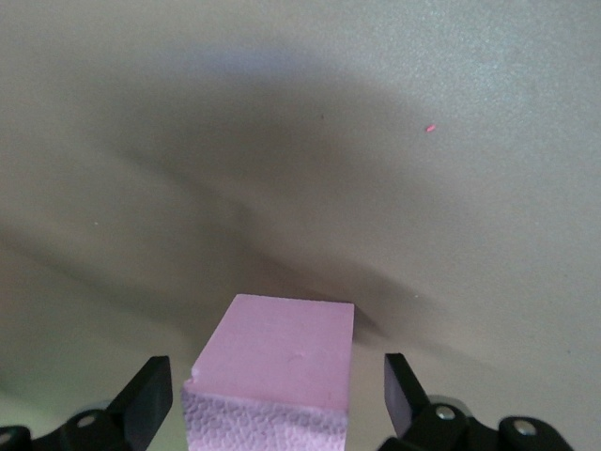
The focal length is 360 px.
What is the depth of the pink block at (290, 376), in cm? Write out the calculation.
Real size ~ 5.6 cm
Edge pixels: (192, 371), (348, 380)
Apparent size = sqrt((348 - 192)**2 + (380 - 371)**2) = 156 px
Distance = focal length * real size / apparent size = 360 * 5.6 / 156 = 12.9 cm
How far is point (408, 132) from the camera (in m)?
0.142
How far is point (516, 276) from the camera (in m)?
0.157
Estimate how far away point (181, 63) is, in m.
0.145
